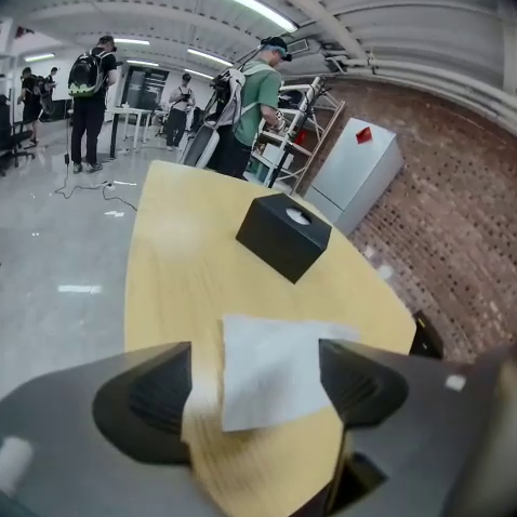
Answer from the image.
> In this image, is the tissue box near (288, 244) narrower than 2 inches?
No.
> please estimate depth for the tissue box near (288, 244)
I'd say 0.216 metres.
